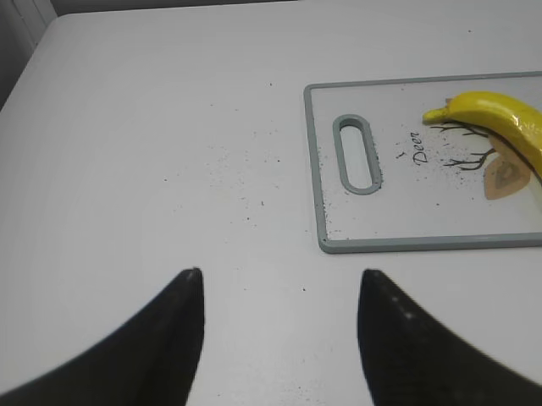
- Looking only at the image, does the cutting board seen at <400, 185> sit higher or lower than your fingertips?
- Higher.
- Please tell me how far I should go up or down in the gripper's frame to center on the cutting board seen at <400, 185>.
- Down: 6.4 cm.
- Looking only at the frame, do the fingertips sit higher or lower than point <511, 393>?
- Higher.
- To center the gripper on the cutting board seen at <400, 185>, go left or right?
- Right.
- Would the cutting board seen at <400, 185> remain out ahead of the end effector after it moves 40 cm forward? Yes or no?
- No.
